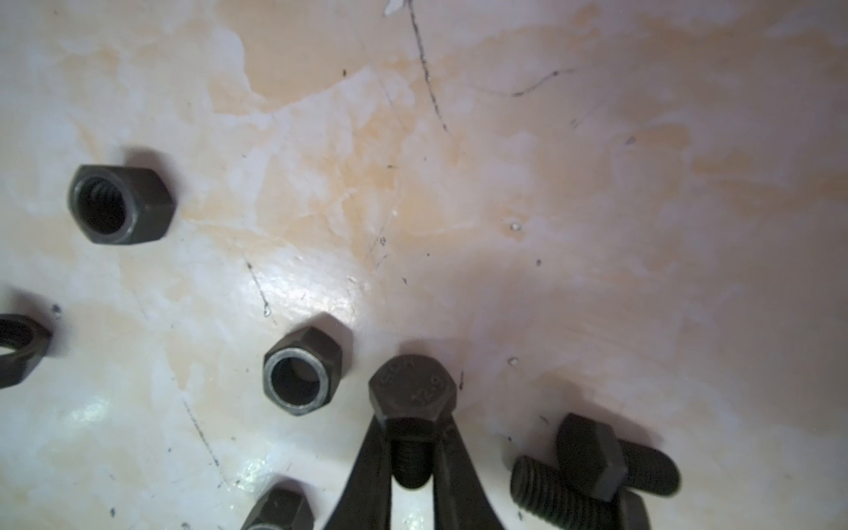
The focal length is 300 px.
Question: If the black nut seen at column 122, row 206 tows the short matte-black hex-head metal screw seen at column 605, row 462 behind it, which way is the pair heading in the image, right or left?
Answer: left

Question: Would someone who claims the short matte-black hex-head metal screw seen at column 605, row 462 lies left of the image centre be mistaken?
Answer: yes

Question: Relative to the black nut seen at column 122, row 206, is steering to the right a move toward or away from it?
Answer: away from

